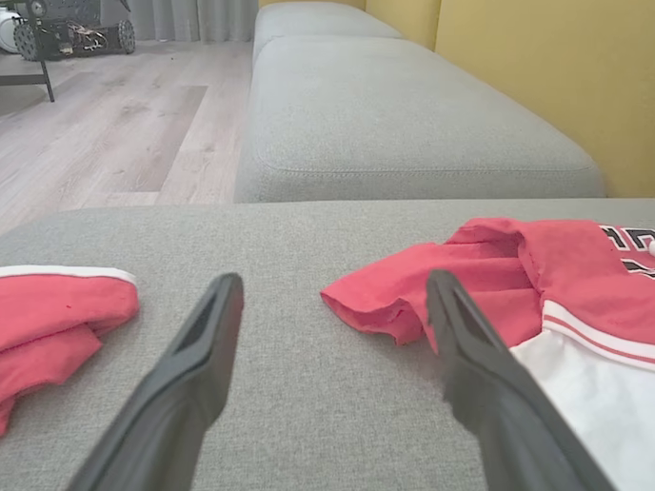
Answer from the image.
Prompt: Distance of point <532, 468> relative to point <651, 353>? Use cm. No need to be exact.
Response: 24 cm

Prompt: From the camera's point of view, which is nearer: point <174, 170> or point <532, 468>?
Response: Point <532, 468>

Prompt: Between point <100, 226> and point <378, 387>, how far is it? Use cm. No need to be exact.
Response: 31 cm

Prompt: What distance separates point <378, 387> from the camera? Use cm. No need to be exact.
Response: 26 cm

